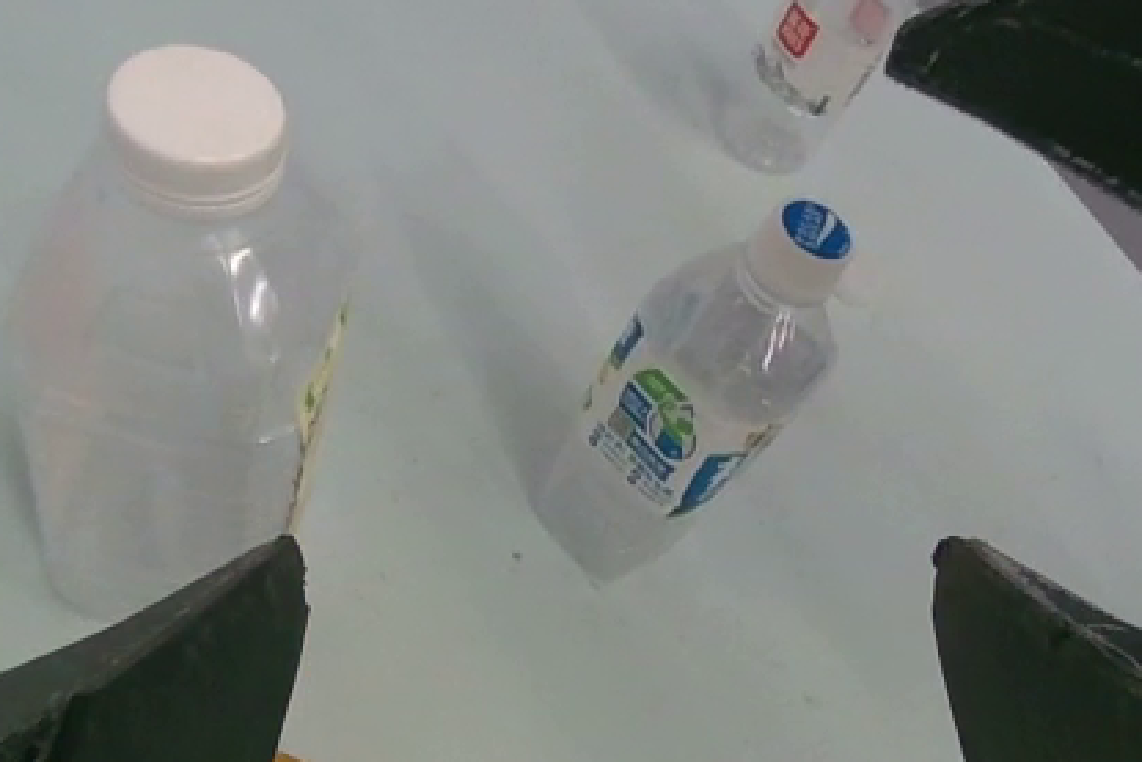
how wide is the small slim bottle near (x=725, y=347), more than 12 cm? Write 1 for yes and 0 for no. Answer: 0
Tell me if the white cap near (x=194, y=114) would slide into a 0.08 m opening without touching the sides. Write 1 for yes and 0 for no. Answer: 1
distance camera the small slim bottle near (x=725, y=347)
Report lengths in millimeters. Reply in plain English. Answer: The estimated depth of the small slim bottle near (x=725, y=347) from the camera is 362 mm.
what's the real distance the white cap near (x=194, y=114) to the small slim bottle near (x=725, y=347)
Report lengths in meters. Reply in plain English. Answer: The white cap near (x=194, y=114) and the small slim bottle near (x=725, y=347) sit about 0.183 m from each other.
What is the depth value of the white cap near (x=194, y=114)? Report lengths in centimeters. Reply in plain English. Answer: The camera is separated from the white cap near (x=194, y=114) by 24.1 cm.
